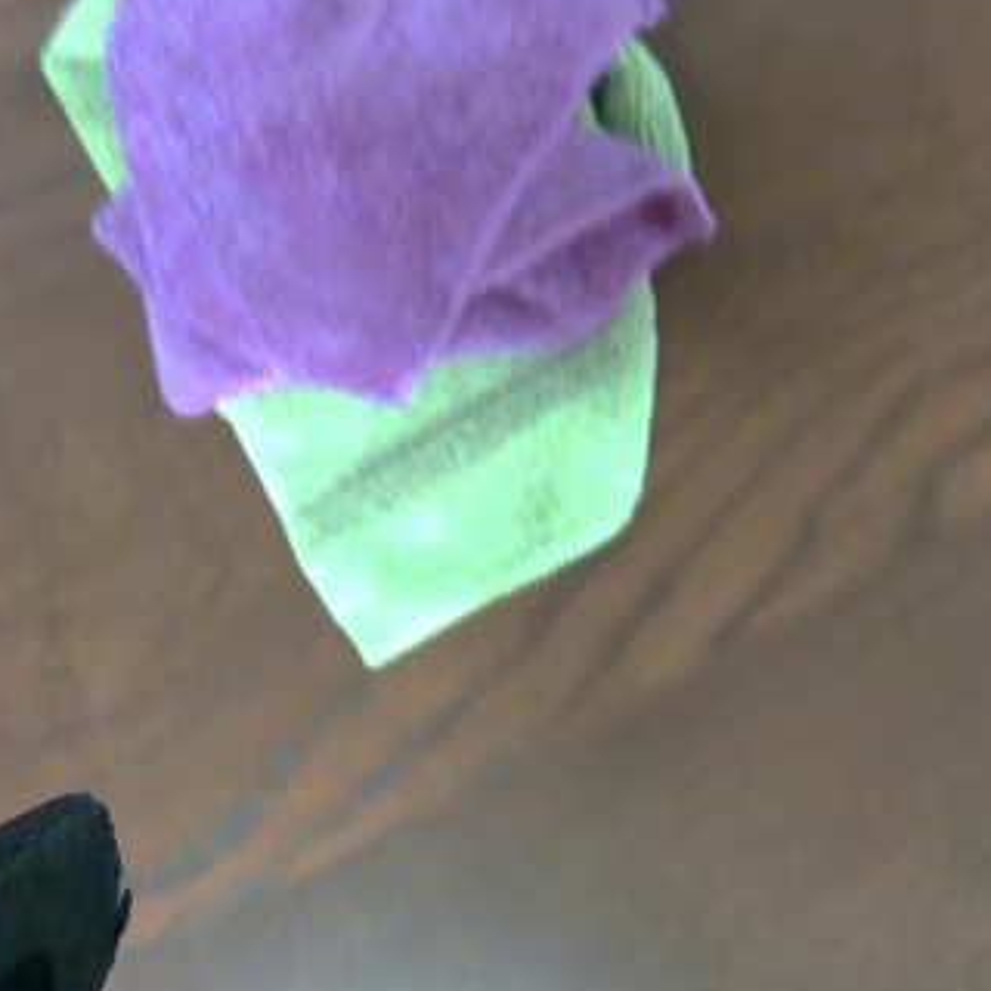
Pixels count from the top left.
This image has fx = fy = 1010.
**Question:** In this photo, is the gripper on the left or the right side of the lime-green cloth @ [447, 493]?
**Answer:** Right.

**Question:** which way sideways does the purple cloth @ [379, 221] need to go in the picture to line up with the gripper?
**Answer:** Right.

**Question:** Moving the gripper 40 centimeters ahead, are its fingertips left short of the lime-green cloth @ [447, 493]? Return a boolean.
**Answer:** False

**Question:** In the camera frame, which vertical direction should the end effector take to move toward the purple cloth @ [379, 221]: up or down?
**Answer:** Up.

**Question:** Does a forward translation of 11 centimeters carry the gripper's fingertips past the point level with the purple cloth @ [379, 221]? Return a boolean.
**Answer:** False

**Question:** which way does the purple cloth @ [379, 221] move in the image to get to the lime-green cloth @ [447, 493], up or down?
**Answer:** Down.

